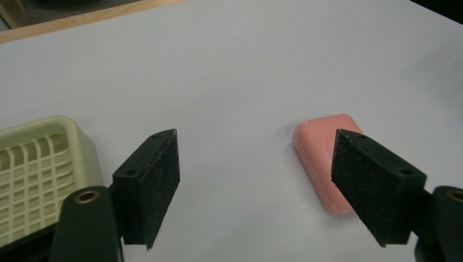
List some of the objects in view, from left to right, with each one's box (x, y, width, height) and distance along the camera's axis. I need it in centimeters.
light green plastic basket: [0, 116, 103, 131]; 17.9 cm
pink soap bar: [293, 114, 68, 101]; 18.8 cm

